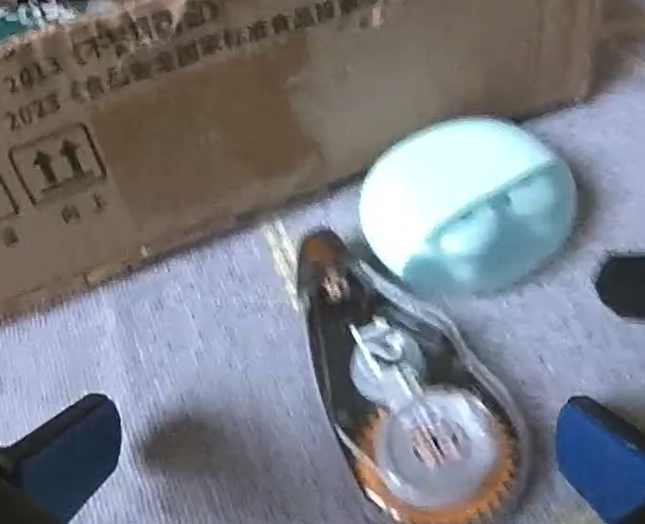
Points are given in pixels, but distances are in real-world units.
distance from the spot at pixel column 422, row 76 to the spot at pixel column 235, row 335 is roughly 9 centimeters
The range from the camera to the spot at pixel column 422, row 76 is 18 centimeters.
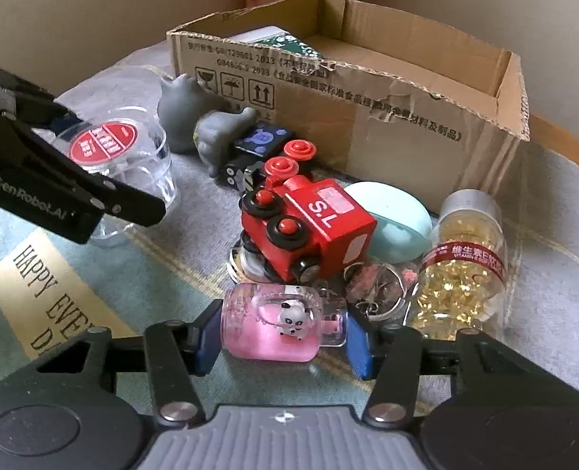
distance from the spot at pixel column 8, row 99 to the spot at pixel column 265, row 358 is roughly 18 centimeters
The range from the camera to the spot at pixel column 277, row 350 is 12 centimeters.
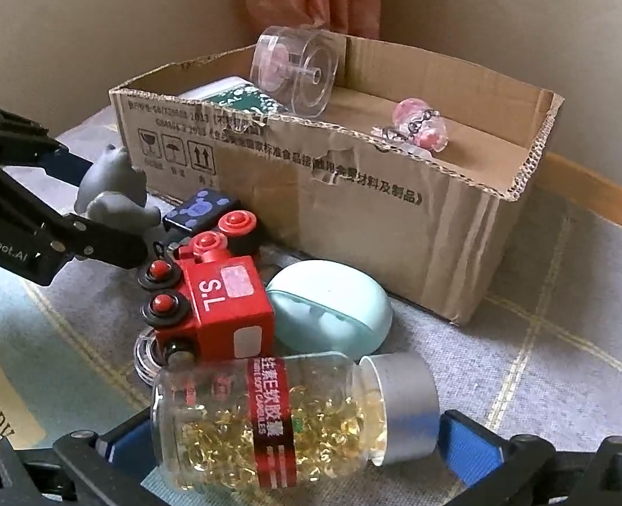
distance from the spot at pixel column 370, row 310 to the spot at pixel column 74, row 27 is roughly 63 centimeters
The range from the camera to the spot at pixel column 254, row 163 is 21 centimeters.
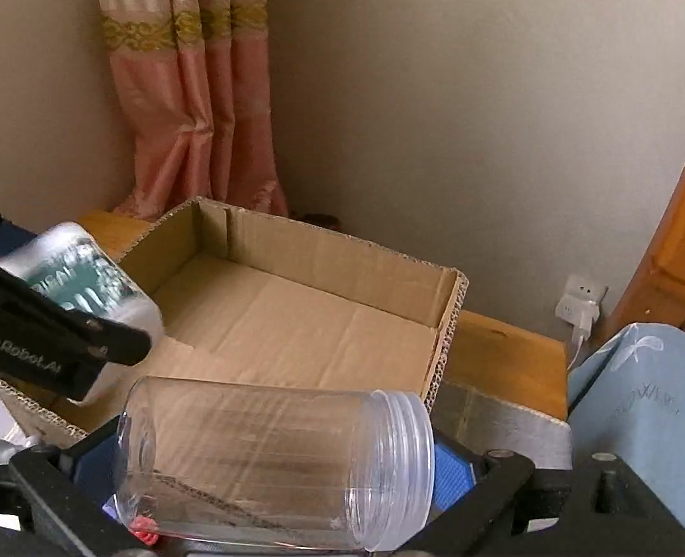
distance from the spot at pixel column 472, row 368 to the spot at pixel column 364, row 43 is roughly 65 centimeters
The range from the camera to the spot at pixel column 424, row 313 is 40 centimeters.
